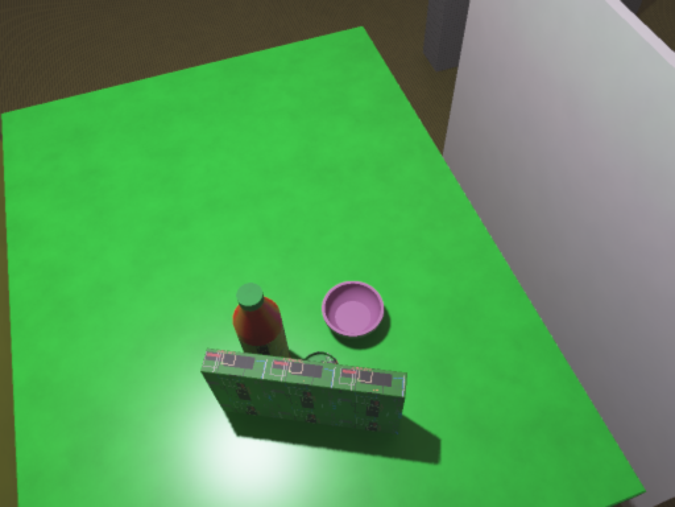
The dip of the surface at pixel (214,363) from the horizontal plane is 0°.
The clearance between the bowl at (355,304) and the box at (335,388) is 8.5 centimetres.
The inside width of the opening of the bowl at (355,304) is 7.9 centimetres.
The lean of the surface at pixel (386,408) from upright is 0°.
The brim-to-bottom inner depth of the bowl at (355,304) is 2.8 centimetres.
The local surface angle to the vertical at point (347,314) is 90°.
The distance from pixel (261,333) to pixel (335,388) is 11.1 centimetres.
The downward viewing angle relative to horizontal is 56°.
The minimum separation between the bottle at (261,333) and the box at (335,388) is 2.0 centimetres.
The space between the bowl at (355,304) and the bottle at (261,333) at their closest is 6.0 centimetres.
